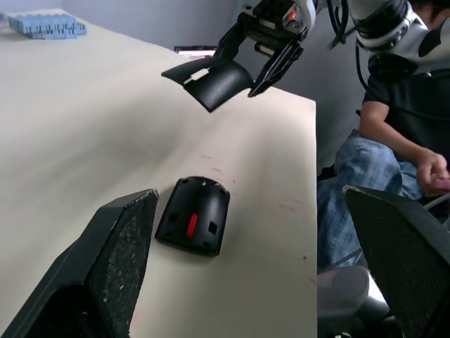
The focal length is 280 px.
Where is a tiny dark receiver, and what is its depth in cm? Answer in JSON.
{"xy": [191, 227], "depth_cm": 24.5}
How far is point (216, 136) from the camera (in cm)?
42.6
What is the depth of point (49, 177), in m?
0.27
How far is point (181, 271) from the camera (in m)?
0.23
